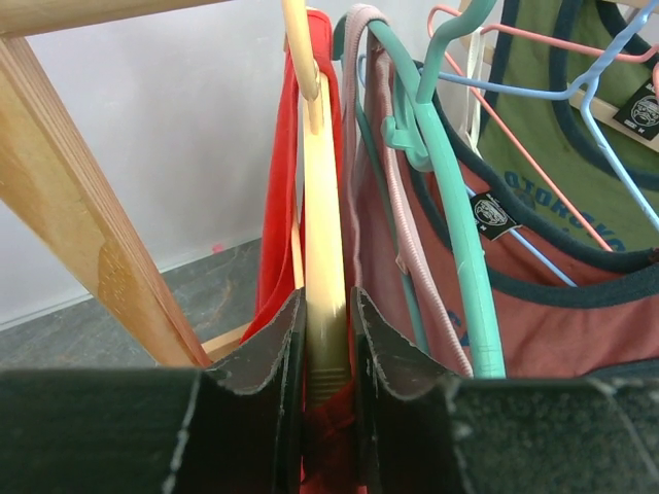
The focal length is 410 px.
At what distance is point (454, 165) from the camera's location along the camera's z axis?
153mm

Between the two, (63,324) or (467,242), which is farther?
(63,324)

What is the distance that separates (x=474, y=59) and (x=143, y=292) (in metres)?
0.352

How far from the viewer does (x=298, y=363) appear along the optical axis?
0.088 meters

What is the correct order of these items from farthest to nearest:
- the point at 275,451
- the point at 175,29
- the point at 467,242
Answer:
the point at 175,29
the point at 467,242
the point at 275,451

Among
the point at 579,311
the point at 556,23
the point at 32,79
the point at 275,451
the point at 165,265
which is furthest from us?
the point at 165,265

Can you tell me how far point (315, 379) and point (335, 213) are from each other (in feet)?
0.189

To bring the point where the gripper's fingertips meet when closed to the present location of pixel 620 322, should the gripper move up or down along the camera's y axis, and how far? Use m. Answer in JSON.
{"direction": "down", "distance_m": 0.028}

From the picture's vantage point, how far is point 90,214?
109mm

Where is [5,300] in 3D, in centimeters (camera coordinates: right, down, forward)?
(-47.3, 7.4, 57.2)

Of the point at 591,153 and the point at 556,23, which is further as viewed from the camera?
the point at 591,153

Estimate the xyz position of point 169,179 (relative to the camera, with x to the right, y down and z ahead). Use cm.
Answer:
(-22.1, -9.2, 53.6)

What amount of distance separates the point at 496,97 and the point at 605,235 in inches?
7.82

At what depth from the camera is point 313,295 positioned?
129mm

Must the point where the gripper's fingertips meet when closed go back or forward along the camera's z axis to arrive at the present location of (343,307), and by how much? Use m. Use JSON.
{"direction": "back", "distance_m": 0.020}

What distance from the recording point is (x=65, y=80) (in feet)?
1.253

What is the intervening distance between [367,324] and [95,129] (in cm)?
45.0

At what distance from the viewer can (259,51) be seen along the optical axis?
0.449 m

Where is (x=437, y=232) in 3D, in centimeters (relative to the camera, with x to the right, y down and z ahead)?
(8.8, -1.4, 35.0)

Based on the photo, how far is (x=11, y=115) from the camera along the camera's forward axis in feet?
0.264

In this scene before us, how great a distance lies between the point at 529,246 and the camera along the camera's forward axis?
297 millimetres

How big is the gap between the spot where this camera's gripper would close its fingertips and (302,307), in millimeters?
28

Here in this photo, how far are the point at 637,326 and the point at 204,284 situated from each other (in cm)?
57.0

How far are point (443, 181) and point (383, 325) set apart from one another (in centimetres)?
7.0

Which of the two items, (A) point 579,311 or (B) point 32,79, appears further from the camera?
(A) point 579,311

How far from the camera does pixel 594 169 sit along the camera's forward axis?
0.411 m

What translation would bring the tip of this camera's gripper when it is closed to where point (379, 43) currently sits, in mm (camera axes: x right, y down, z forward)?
(24, -125, 59)
